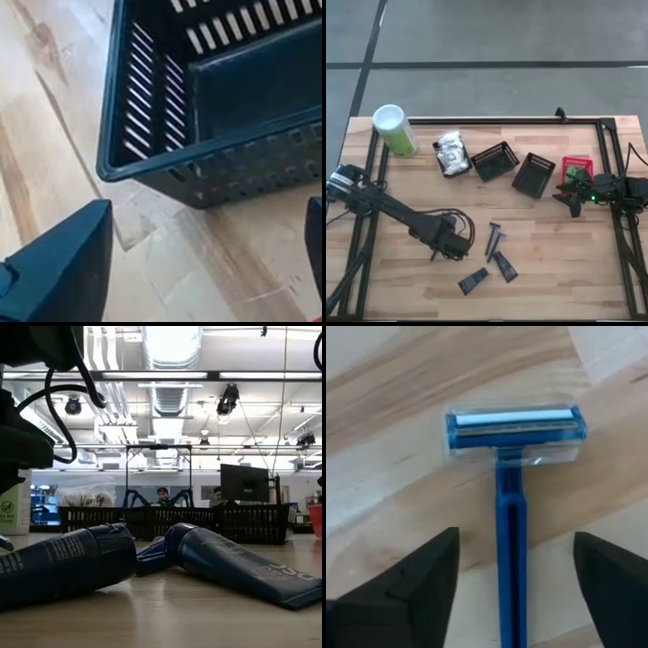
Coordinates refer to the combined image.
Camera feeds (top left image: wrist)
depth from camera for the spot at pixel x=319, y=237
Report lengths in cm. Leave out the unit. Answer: 10.9
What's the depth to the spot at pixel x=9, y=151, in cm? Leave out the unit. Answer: 28.8
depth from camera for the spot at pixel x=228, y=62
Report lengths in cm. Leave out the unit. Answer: 23.9
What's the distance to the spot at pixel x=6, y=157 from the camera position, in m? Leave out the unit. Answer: 0.287
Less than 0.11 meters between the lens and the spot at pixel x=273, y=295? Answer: No
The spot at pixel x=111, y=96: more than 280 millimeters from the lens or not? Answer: No
